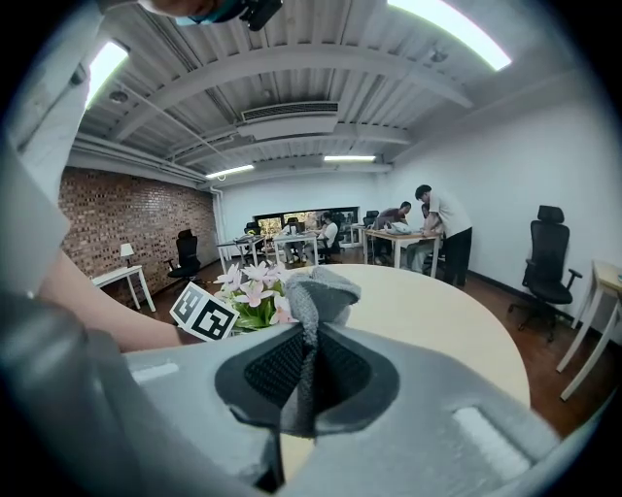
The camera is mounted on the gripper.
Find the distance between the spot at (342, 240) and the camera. Roughly 496.9 cm from the viewpoint.
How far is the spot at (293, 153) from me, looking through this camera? The camera is 372.8 cm from the spot at (293, 153).
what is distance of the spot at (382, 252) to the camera Around 295.8 cm.
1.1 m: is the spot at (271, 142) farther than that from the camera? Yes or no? Yes
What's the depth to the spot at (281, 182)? It's about 422.2 cm away.
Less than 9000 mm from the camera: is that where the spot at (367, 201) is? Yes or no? Yes
